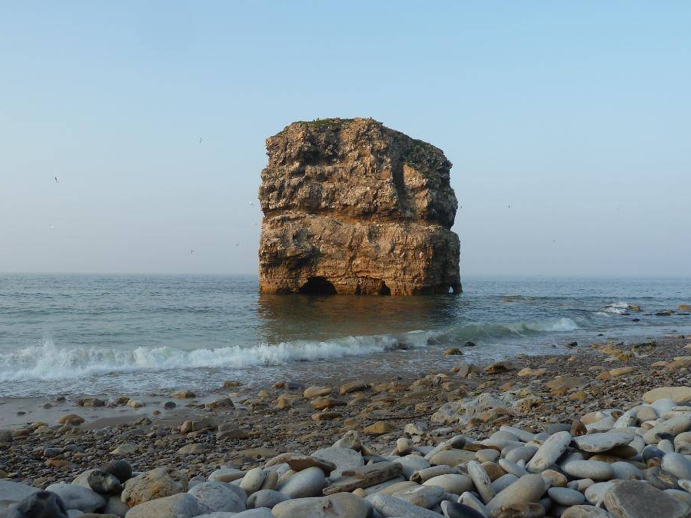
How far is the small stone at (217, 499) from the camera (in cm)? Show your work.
Edge pixels: (189, 494), (245, 493)
Actual size ≈ 35.5 cm
Apparent size = √((245 − 189)² + (494 − 493)²) = 56 px
Focal length ≈ 480 px
Distance = focal length × actual size / apparent size = 480 × 35.5 / 56 = 304.3 cm
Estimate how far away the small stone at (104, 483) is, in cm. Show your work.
Edge pixels: (87, 476), (121, 490)
Actual size ≈ 25.8 cm
Apparent size = √((121 − 87)² + (490 − 476)²) = 37 px
Distance = focal length × actual size / apparent size = 480 × 25.8 / 37 = 334.7 cm
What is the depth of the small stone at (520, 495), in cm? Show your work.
Edge pixels: (487, 503), (547, 490)
Actual size ≈ 38.7 cm
Apparent size = √((547 − 487)² + (503 − 490)²) = 61 px
Distance = focal length × actual size / apparent size = 480 × 38.7 / 61 = 304.5 cm
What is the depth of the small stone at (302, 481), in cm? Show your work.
Edge pixels: (280, 492), (325, 475)
Actual size ≈ 33.2 cm
Apparent size = √((325 − 280)² + (492 − 475)²) = 48 px
Distance = focal length × actual size / apparent size = 480 × 33.2 / 48 = 332.0 cm
